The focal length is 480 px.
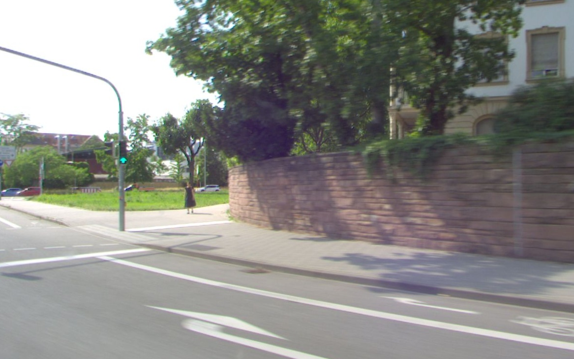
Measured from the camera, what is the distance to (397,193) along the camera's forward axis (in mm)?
11835

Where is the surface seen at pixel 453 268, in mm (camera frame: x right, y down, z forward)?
(3095, 1583, 8790)

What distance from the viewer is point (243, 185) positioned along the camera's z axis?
795 inches

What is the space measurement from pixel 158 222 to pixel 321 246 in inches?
406

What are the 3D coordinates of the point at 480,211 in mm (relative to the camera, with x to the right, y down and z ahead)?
(4161, 651, 10181)

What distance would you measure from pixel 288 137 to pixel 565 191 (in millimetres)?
11184

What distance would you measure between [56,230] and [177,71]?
857 centimetres

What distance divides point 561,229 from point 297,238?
679 cm

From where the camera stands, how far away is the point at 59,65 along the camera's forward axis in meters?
15.8

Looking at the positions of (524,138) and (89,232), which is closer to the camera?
(524,138)

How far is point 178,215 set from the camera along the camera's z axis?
2363 centimetres

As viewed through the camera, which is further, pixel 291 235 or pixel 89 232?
pixel 89 232

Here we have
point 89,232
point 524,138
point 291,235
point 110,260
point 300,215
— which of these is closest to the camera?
point 524,138

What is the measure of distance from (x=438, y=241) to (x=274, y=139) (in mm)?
8390

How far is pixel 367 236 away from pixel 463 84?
6628mm

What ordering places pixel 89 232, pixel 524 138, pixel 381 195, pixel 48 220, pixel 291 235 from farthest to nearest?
pixel 48 220, pixel 89 232, pixel 291 235, pixel 381 195, pixel 524 138

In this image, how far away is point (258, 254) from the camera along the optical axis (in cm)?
1096

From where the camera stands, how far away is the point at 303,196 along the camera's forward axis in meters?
15.0

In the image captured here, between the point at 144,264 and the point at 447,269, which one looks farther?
the point at 144,264

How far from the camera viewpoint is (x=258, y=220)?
18140mm

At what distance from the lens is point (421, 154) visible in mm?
10854

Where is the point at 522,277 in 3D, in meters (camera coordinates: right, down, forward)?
(3.98, 1.59, 7.98)

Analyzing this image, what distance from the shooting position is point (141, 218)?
2211 centimetres
